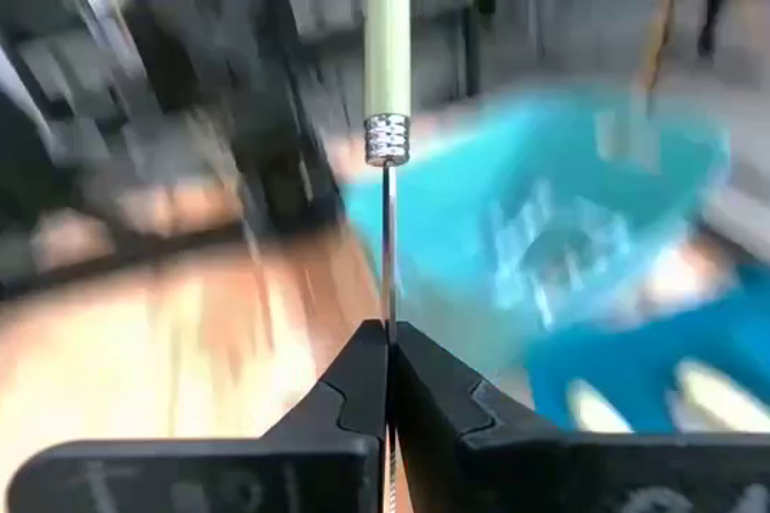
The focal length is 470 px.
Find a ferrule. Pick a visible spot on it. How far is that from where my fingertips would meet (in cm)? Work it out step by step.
Where the fingertips would meet: pixel (393, 337), depth ≈ 10.9 cm
Ferrule: pixel (385, 140), depth ≈ 9.6 cm
Forward = object depth - fingertip depth = 9.6 - 10.9 = -1.3 cm
Right of the fingertips ≈ -0.3 cm
Down from the fingertips ≈ -4.3 cm
Total distance = sqrt(forward^2 + right^2 + down^2) = sqrt((-1.3)^2 + (-0.3)^2 + (-4.3)^2) = 4.5 cm
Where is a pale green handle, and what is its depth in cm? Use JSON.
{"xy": [385, 58], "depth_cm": 9.5}
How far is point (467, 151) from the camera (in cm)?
43.4
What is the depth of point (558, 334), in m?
0.300
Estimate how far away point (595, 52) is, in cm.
306.6
